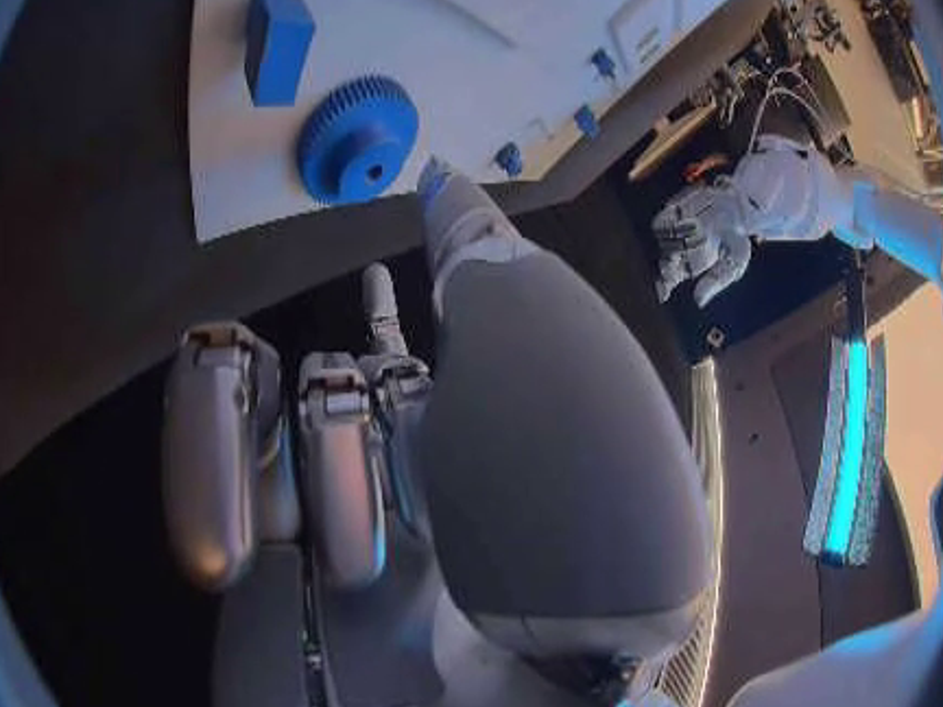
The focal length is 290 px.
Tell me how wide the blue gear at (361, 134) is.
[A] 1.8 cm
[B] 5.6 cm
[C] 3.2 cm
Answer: B
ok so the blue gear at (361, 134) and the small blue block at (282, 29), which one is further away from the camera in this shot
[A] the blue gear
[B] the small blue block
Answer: A
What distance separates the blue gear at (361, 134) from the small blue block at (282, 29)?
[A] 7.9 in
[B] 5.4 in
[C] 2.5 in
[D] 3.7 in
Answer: C
